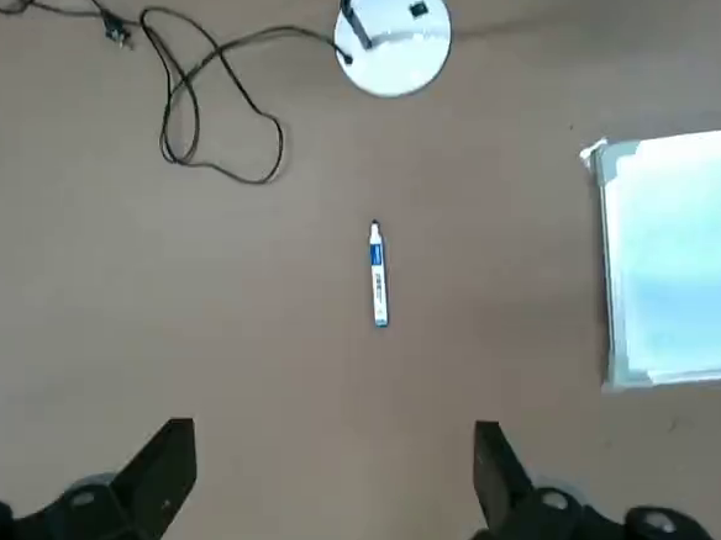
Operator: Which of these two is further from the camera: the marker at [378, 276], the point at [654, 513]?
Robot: For the marker at [378, 276] versus the point at [654, 513], the deeper object is the marker at [378, 276].
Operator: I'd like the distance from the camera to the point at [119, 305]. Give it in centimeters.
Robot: The estimated depth of the point at [119, 305] from the camera is 65.8 centimeters.
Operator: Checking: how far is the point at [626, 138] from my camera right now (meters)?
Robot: The point at [626, 138] is at a depth of 0.565 meters.
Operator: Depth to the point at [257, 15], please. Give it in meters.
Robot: The point at [257, 15] appears at a camera distance of 0.599 meters.
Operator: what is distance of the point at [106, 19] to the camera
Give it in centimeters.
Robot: The point at [106, 19] sits 61.2 centimeters from the camera.
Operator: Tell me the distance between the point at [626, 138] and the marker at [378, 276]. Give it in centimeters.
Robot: Measured in 3D, the distance from the point at [626, 138] to the marker at [378, 276] is 34.0 centimeters.
